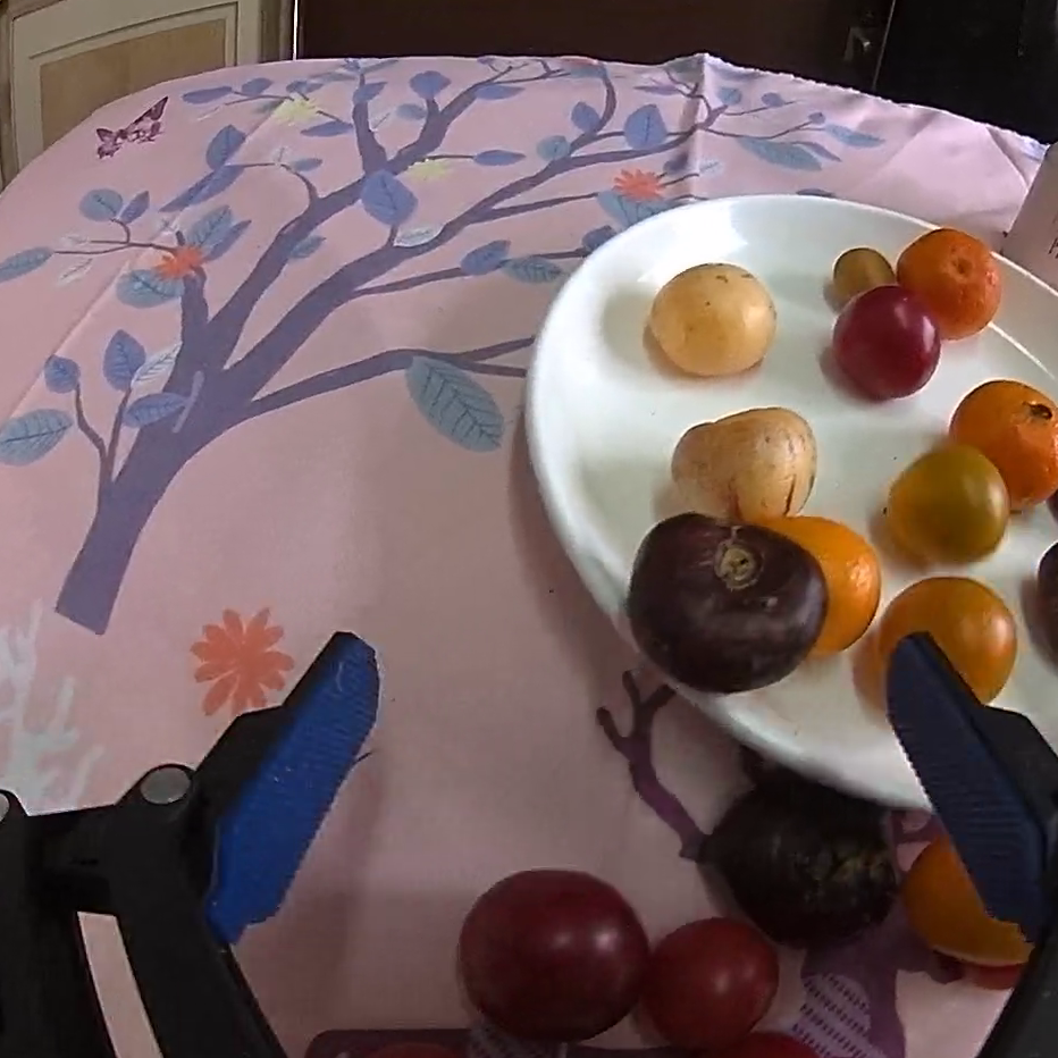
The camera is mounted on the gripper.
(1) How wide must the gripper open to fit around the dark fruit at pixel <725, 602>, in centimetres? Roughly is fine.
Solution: About 4 centimetres, judging by the image.
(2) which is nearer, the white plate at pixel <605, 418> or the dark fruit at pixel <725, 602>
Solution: The dark fruit is the nearer one.
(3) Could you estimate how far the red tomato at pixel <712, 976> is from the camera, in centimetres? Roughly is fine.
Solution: I'd estimate 11 centimetres.
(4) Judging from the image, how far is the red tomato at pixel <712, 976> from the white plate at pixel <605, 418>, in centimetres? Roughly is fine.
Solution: About 16 centimetres, straight-line.
